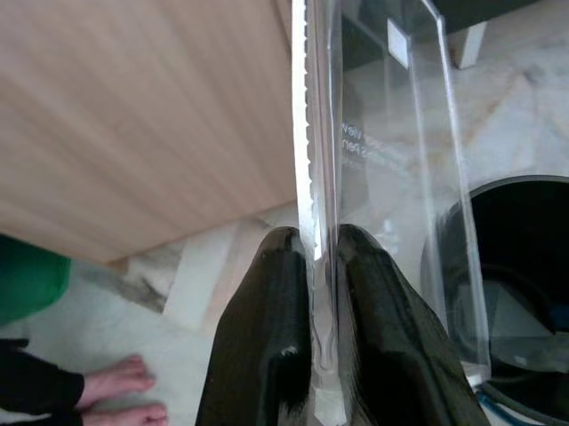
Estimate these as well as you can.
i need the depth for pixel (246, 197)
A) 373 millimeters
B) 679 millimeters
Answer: B
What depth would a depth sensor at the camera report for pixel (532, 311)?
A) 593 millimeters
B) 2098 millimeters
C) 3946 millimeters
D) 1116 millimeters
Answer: A
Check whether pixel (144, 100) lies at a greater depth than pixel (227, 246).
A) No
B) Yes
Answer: A
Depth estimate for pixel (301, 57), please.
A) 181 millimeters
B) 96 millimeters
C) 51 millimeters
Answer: B
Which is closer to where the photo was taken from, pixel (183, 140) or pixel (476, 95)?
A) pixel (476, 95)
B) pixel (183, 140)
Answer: B
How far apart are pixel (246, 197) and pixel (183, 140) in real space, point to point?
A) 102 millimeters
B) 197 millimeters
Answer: B
